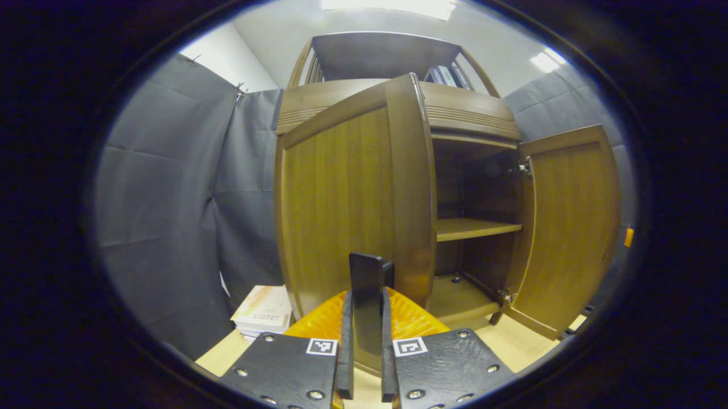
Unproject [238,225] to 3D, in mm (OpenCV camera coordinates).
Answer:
(-396, 66, 477)

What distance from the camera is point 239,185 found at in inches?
18.46

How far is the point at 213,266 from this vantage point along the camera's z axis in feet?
1.246

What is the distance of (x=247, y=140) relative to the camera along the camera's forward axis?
459mm

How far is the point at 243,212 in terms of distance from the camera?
0.477 meters

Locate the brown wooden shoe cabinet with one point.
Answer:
(466, 113)

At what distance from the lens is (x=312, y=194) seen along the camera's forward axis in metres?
0.168

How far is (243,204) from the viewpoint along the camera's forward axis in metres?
0.476

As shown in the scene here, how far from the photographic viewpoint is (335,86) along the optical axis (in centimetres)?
18.2

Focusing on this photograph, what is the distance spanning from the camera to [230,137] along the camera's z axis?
0.440 meters

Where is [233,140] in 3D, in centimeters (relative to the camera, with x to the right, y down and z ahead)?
(-42.6, -24.9, 44.7)
